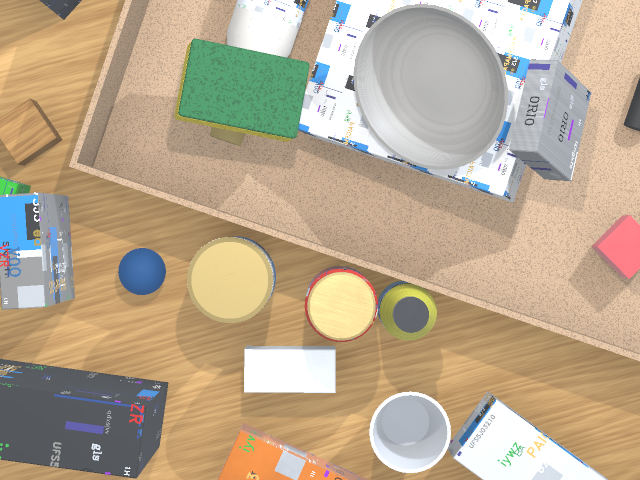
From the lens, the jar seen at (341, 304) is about one hundred sixty centimetres away.
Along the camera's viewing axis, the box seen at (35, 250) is one hundred fifty-six centimetres out.
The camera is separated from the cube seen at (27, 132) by one hundred seventy centimetres.
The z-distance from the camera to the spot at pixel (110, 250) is one hundred seventy-four centimetres.
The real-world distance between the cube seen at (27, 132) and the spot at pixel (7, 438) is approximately thirty-one centimetres.
